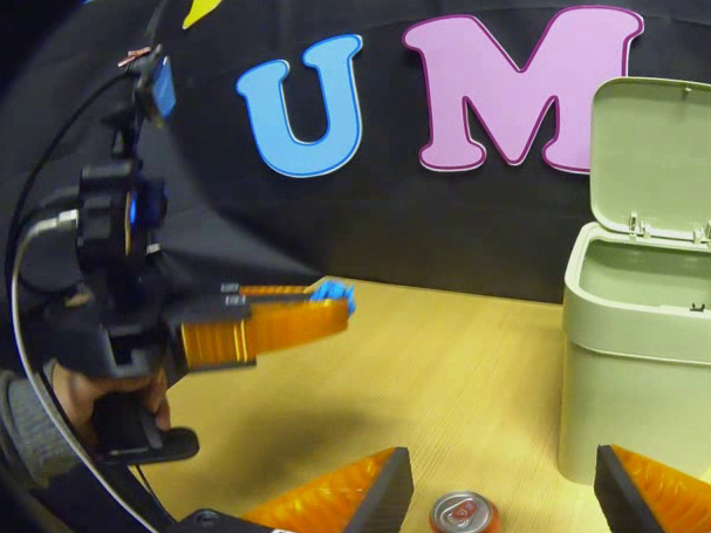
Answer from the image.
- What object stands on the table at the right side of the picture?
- It is a pale green bin with its lid open.
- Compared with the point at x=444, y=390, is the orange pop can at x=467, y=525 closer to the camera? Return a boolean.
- true
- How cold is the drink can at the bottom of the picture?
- I can't tell the can's temperature from a photo.
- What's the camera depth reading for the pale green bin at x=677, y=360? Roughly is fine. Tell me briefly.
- Roughly 170 millimetres from the viewpoint.
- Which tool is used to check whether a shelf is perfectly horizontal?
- A spirit level
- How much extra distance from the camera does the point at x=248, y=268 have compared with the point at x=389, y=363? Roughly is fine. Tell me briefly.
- Close to 418 millimetres.
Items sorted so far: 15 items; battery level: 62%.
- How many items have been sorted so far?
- 15 items
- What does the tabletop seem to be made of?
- Light-coloured wood
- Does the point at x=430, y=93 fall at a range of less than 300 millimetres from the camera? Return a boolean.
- false
